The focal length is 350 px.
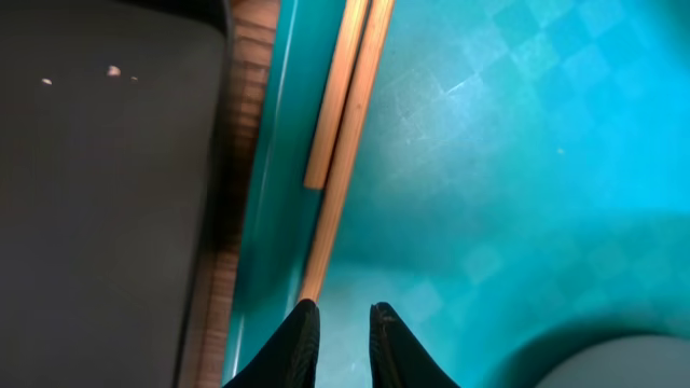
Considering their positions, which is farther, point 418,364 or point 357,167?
point 357,167

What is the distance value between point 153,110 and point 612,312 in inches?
6.95

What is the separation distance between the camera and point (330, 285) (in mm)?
123

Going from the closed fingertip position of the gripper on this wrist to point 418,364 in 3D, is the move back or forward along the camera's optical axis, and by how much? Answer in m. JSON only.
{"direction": "back", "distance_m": 0.034}

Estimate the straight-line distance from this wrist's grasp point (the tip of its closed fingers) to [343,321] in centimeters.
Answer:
3.2

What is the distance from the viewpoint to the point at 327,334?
12.5 cm

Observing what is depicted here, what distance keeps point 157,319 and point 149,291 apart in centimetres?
1.1

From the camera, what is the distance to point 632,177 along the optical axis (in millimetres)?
121

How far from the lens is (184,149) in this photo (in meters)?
0.12

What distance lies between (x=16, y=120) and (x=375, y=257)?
0.413ft

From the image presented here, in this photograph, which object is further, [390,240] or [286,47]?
[390,240]

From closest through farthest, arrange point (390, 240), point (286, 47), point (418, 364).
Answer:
point (418, 364) < point (286, 47) < point (390, 240)

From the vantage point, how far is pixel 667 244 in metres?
0.12

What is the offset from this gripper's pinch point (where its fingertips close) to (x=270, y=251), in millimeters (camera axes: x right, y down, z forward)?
(-23, -16, 15)

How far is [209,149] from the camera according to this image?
0.12 meters

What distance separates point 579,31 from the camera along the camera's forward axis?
0.375ft

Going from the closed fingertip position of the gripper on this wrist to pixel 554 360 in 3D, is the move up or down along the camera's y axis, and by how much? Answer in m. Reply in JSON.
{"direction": "down", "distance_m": 0.028}

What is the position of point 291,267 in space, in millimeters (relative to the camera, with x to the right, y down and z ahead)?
(-18, 24, 118)

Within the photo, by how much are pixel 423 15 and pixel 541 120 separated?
0.173 ft

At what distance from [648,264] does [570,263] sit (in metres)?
0.03

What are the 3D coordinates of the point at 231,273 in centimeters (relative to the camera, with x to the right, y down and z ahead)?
(-4.0, 2.7, 12.3)

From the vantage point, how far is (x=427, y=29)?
113 mm

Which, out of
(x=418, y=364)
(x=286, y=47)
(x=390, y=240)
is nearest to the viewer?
(x=418, y=364)

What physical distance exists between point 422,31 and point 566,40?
0.159 ft

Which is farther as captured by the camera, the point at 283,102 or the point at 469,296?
the point at 469,296

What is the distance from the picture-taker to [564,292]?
126 millimetres

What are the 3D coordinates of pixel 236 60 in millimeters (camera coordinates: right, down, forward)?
(-35, -43, 112)
